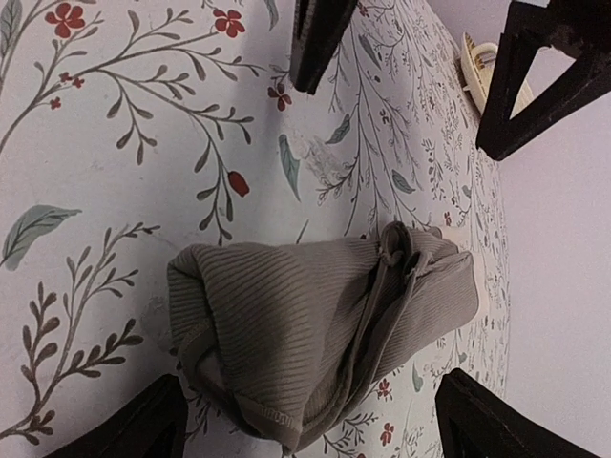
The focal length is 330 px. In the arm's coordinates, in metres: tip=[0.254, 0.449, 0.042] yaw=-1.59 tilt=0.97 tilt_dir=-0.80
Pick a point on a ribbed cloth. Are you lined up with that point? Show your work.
Ribbed cloth: at (304, 323)
Going straight down, the gripper lands at: (247, 373)
Offset right in the image ~ -0.007 m (measured parallel to the ground, though from here the point appears right of the landing spot)
Offset up in the image ~ 0.024 m
Image right, in the arm's axes = (cos(yaw), sin(yaw)) = (cos(-1.59), sin(-1.59)) = (-0.019, -1.000)
Image up, in the arm's axes = (-sin(yaw), cos(yaw)) = (1.000, -0.019)
Move = offset right * image right + offset up * image up = -0.007 * (-0.019, -1.000) + 0.024 * (1.000, -0.019) = (0.024, 0.007) m
New position = tip + move = (0.254, 0.449) + (0.024, 0.007) = (0.278, 0.456) m
Length of the move = sqrt(0.024**2 + 0.007**2) = 0.025 m
Lined up (within 0.02 m)? 0.025 >= 0.02, so no
